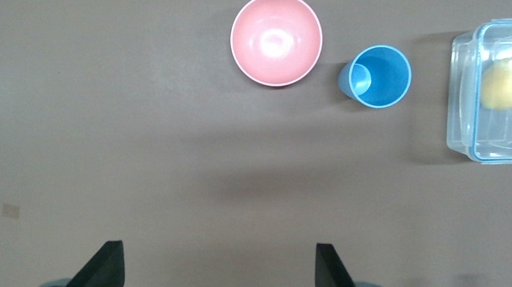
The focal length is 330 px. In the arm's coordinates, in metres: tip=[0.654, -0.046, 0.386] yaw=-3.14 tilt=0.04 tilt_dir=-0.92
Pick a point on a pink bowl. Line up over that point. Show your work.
Pink bowl: pixel (276, 39)
Spot straight below the gripper: (240, 147)
Gap right in the picture ≈ 0.059 m
Gap up in the picture ≈ 0.175 m
Picture right, in the arm's axes = (cos(yaw), sin(yaw)) = (cos(-3.14), sin(-3.14)) = (-1.000, -0.002)
Picture up, in the arm's axes = (-sin(yaw), cos(yaw)) = (0.002, -1.000)
Move = gap right · picture right + gap up · picture up = 0.059 · (-1.000, -0.002) + 0.175 · (0.002, -1.000) = (-0.059, -0.175) m
New position = tip + move = (0.654, -0.046) + (-0.059, -0.175) = (0.595, -0.221) m
Distance to move = √((-0.059)² + (-0.175)²) = 0.185 m
Lined up to begin with (within 0.02 m)? 0.185 ≥ 0.02, so no
